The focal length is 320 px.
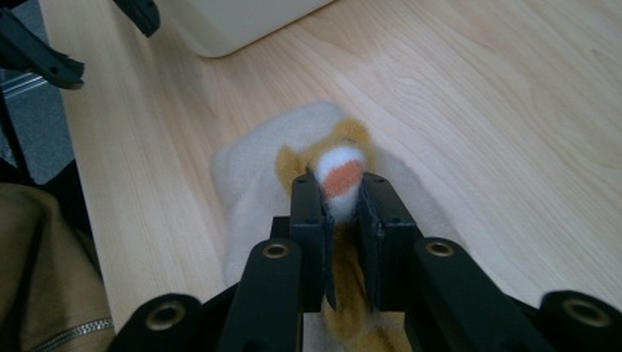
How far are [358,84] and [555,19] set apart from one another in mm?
176

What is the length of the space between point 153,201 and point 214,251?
68mm

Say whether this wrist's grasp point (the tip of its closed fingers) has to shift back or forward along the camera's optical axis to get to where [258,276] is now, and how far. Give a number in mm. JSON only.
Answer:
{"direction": "back", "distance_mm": 51}

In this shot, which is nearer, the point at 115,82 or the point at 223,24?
the point at 223,24

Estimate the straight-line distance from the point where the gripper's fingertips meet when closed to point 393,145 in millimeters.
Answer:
144

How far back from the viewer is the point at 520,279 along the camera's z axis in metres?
0.200

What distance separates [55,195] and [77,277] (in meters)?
0.125

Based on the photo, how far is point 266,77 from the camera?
0.281 m

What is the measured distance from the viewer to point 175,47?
307mm

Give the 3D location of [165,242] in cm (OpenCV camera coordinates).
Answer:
(-10.8, 5.0, 23.6)

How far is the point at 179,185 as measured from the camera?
253 millimetres

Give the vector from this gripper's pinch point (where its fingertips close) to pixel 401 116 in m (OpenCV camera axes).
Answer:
(0.063, -0.053, 0.140)

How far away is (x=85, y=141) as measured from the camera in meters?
0.279

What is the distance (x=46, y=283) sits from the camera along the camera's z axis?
0.794 feet

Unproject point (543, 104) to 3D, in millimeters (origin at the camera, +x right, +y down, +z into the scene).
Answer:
(178, -54, 242)

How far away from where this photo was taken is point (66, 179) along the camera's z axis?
1.141 ft

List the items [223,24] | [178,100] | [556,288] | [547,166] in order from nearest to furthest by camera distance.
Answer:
[556,288]
[547,166]
[223,24]
[178,100]

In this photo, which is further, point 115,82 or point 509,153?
point 115,82

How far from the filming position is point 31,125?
46.11 inches

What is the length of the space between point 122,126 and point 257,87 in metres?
0.125

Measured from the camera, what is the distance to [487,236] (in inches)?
8.34

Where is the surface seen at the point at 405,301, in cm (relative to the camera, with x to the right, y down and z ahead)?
(2.3, 3.0, 7.6)

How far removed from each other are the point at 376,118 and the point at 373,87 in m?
0.030

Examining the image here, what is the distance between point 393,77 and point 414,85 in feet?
0.061

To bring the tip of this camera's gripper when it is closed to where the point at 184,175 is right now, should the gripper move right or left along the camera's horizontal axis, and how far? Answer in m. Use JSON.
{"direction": "left", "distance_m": 0.110}

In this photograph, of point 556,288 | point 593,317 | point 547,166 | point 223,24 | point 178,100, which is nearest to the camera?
point 593,317

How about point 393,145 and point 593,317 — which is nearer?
point 593,317
